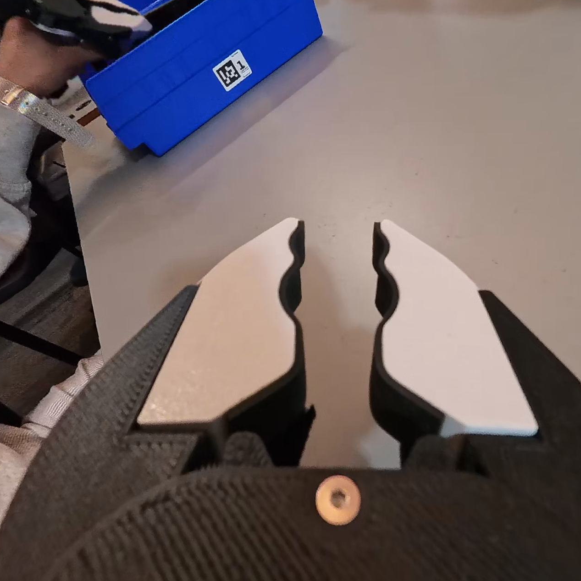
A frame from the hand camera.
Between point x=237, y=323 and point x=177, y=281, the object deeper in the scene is point x=177, y=281.
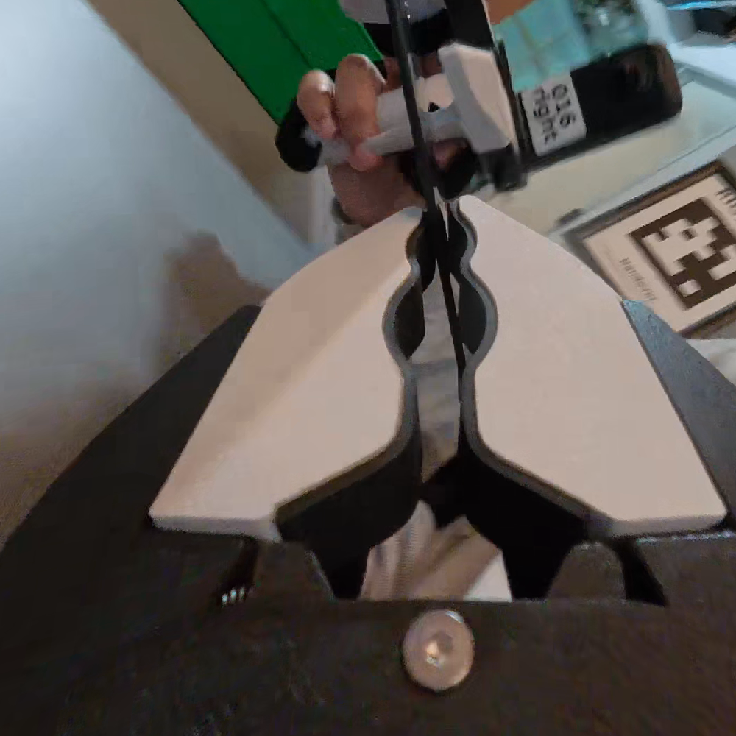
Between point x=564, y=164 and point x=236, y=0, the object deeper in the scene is point x=564, y=164.
